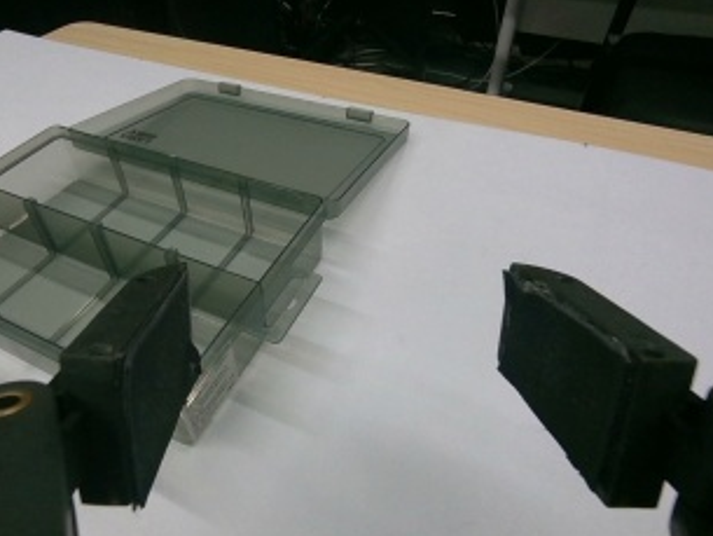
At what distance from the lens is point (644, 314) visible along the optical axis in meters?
0.265

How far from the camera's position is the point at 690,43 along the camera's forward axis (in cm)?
100.4

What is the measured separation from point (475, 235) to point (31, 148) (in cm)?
27.6

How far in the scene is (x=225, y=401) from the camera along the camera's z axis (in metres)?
0.220

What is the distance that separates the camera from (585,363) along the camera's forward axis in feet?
0.262

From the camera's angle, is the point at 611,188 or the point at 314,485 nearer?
the point at 314,485

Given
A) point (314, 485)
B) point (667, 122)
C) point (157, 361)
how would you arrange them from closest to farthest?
point (157, 361), point (314, 485), point (667, 122)

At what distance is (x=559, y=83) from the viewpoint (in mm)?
1754

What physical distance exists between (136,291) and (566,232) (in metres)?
0.273

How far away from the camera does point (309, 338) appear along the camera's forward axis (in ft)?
0.810

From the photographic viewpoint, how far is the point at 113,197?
1.049 feet

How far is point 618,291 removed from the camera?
0.904 feet

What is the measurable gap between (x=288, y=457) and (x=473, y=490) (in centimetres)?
7.3

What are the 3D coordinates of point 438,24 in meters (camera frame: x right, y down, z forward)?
(0.289, -0.878, 1.865)

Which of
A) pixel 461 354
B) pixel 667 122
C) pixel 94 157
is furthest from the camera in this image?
pixel 667 122

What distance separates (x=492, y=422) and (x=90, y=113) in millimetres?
385

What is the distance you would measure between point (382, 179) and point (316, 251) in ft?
0.315

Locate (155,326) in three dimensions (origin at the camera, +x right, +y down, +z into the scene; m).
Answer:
(-0.031, 0.009, 0.077)

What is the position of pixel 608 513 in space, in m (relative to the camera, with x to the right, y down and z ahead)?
(0.092, 0.091, 0.197)

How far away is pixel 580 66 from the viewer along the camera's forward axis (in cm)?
181.9

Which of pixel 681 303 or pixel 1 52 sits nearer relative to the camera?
pixel 681 303

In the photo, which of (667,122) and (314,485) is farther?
(667,122)

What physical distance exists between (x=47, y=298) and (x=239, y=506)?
0.514 feet
